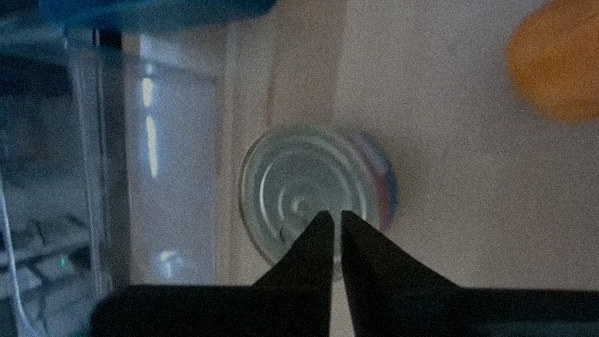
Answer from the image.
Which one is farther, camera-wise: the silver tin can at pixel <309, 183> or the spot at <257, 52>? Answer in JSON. {"answer": "spot at <257, 52>"}
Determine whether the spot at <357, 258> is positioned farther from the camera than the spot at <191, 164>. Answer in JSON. {"answer": false}
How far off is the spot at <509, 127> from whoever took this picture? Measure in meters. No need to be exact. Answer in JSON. {"answer_m": 0.13}
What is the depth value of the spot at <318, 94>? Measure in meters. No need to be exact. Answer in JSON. {"answer_m": 0.18}
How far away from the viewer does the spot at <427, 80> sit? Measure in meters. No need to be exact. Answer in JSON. {"answer_m": 0.15}
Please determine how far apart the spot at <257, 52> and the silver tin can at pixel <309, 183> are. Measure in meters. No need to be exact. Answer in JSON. {"answer_m": 0.11}
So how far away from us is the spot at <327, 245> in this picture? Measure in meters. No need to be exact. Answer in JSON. {"answer_m": 0.08}
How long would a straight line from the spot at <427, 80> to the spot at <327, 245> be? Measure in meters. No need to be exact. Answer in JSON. {"answer_m": 0.11}
